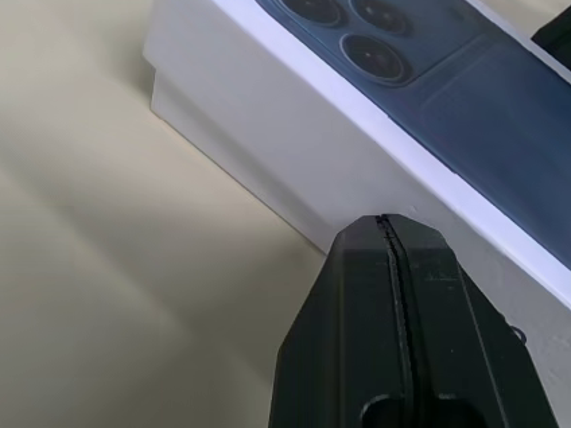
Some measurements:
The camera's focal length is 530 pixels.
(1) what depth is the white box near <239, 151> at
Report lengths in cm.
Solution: 12.0 centimetres
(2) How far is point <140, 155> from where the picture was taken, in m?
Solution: 0.122 metres
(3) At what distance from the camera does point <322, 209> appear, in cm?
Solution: 11.2 centimetres
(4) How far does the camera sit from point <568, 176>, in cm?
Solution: 11.2 centimetres
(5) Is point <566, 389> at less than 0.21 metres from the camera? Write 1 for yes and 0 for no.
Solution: 1
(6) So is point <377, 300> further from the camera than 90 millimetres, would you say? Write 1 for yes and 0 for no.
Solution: 0
